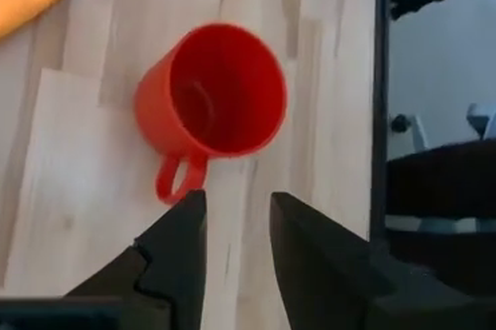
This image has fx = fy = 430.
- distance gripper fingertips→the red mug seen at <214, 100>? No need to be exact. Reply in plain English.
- The distance separating the red mug seen at <214, 100> from the fingertips is 26 cm.
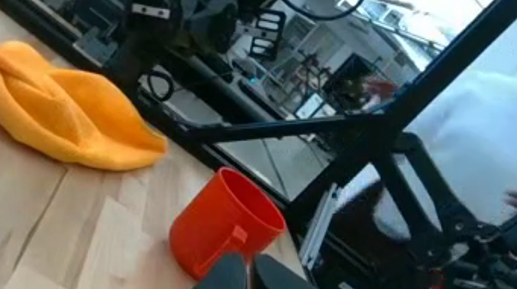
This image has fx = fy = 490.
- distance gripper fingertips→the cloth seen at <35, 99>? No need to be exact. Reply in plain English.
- The distance separating the cloth seen at <35, 99> from the fingertips is 38 cm.
